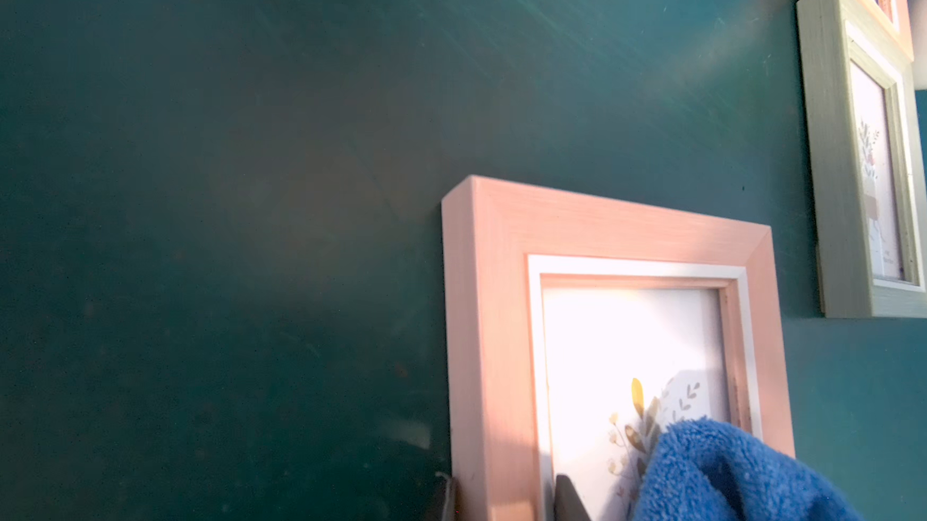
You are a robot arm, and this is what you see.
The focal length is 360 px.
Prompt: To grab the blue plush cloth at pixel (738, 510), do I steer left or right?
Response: Right.

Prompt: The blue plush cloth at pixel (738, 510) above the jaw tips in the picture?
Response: No.

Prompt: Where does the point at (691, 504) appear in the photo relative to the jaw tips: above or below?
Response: Below.

